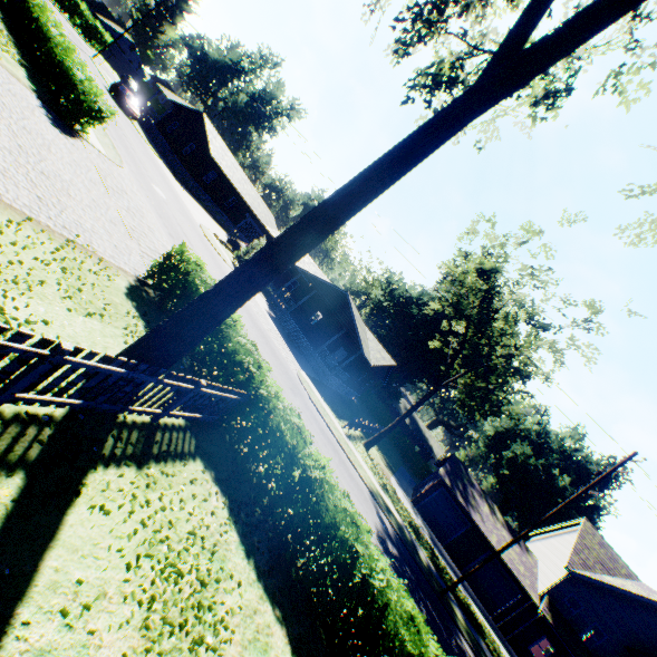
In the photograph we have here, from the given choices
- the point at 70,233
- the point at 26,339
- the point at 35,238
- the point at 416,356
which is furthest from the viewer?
the point at 416,356

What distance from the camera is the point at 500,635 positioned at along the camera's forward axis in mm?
26590

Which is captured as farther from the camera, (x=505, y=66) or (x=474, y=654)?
(x=474, y=654)

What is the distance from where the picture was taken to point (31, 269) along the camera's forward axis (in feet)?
22.5

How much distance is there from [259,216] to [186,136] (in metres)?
13.3

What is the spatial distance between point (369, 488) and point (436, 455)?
45.5m

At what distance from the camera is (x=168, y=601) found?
4966 millimetres

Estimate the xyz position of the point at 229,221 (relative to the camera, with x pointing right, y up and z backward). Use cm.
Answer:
(-1390, 1503, -4931)

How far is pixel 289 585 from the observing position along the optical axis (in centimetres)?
771

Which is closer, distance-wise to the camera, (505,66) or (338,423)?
(505,66)

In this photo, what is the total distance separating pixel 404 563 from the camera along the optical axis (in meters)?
16.6

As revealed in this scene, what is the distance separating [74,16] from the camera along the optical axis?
48.2 m

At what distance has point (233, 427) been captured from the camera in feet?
29.5

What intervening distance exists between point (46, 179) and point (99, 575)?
35.1 ft

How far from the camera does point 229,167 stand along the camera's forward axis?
144 feet

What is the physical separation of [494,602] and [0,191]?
37.5 m

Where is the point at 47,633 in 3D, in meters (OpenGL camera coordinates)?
(-2.80, -3.02, -3.57)

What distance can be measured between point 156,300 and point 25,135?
639 centimetres

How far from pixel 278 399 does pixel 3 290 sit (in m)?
5.80

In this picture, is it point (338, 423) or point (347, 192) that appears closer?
point (347, 192)

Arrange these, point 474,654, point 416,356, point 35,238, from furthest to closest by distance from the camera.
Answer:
point 416,356, point 474,654, point 35,238

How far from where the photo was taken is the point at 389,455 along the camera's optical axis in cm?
4074

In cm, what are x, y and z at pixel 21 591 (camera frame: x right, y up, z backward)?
(-308, -264, -360)
